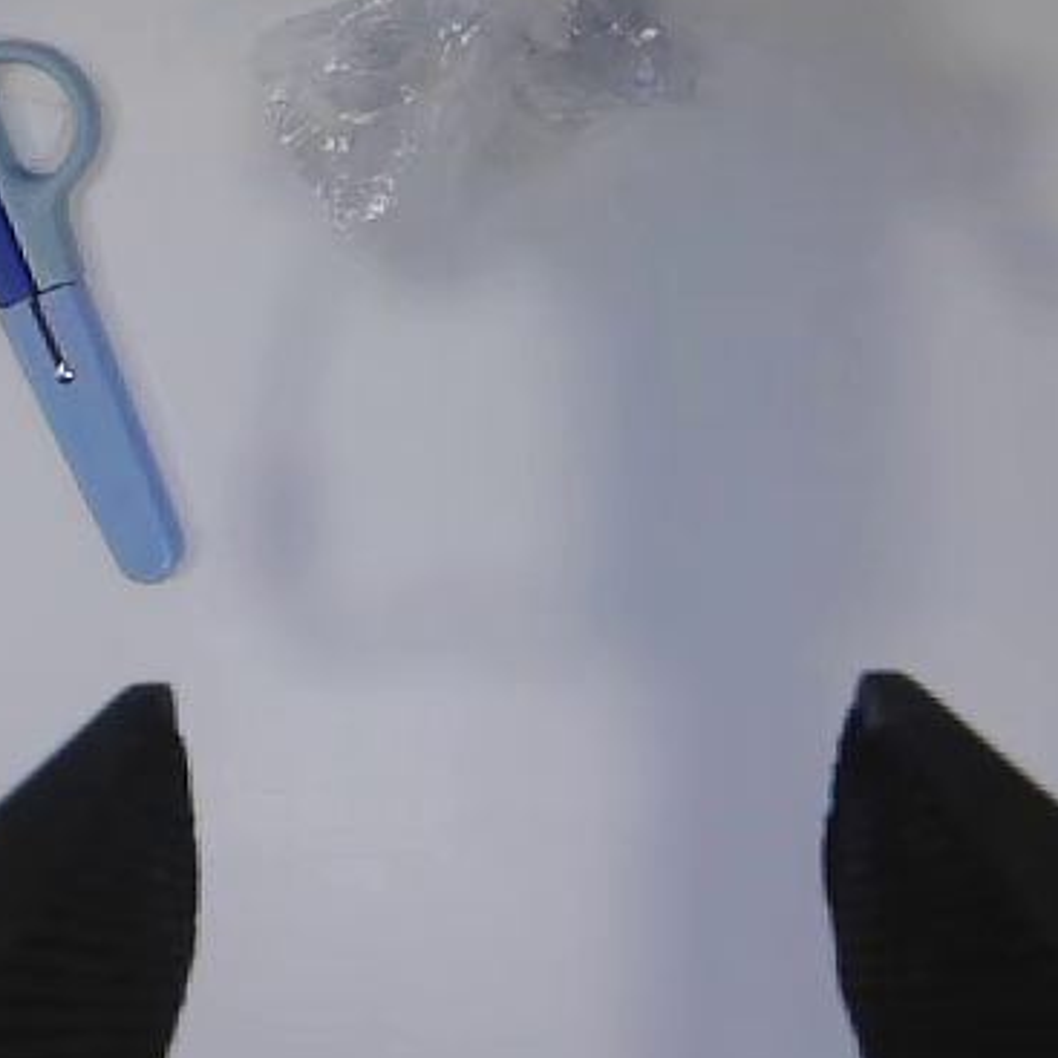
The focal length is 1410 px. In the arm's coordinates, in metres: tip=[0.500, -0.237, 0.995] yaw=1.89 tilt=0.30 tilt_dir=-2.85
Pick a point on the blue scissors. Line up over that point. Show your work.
Blue scissors: at (12, 223)
Spot straight below the gripper: (483, 420)
Gap right in the picture: about -0.104 m
Gap up in the picture: about 0.045 m
Picture right, in the arm's axes = (cos(yaw), sin(yaw)) = (cos(1.89), sin(1.89)) = (-0.314, 0.949)
Picture up, in the arm's axes = (-sin(yaw), cos(yaw)) = (-0.949, -0.314)
Move = gap right * picture right + gap up * picture up = -0.104 * (-0.314, 0.949) + 0.045 * (-0.949, -0.314) = (-0.010, -0.113) m
Target = tip + move = (0.500, -0.237) + (-0.010, -0.113) = (0.490, -0.350) m
Length of the move = sqrt((-0.010)^2 + (-0.113)^2) = 0.113 m
Lined up to begin with (within 0.02 m)? 0.113 >= 0.02, so no
